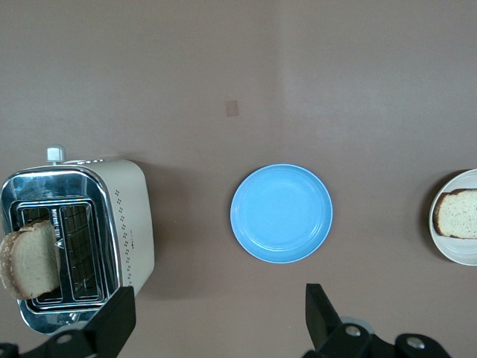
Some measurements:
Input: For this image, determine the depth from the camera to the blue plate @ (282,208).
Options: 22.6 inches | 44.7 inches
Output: 22.6 inches
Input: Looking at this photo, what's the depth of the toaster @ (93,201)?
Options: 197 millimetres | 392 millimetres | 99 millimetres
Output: 392 millimetres
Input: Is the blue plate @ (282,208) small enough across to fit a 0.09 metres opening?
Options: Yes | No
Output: No
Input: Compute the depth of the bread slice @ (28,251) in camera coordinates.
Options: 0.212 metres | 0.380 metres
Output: 0.380 metres
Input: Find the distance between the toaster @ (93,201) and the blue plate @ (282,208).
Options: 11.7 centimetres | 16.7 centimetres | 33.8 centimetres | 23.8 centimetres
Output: 33.8 centimetres
